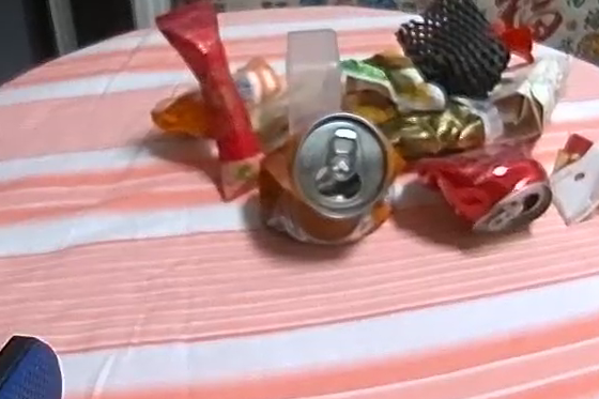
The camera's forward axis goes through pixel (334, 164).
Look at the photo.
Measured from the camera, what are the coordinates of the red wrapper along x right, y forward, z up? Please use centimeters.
-7.3, 41.1, 4.1

